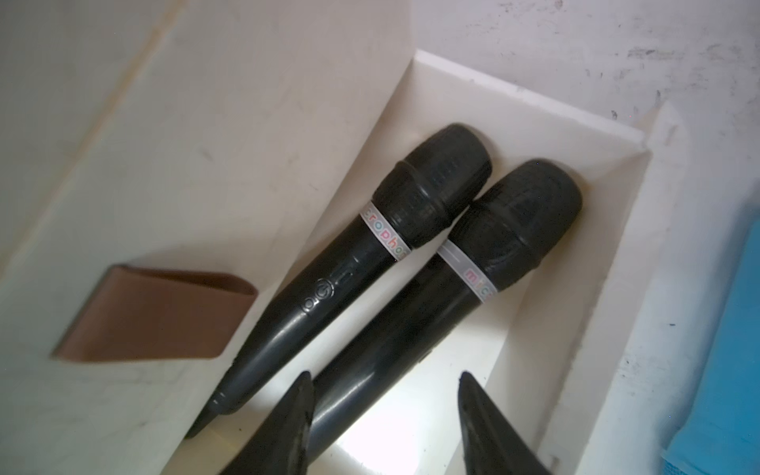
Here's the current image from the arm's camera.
### Along the tool's pointing axis, how far past the tip is the black microphone located at [431, 185]? Round it. Tell me briefly.
Roughly 7 cm ahead of the tips.

### alignment move for the black microphone located at [431, 185]? Round it. Tell me briefly.
I'd say 2 cm to the right and 5 cm up.

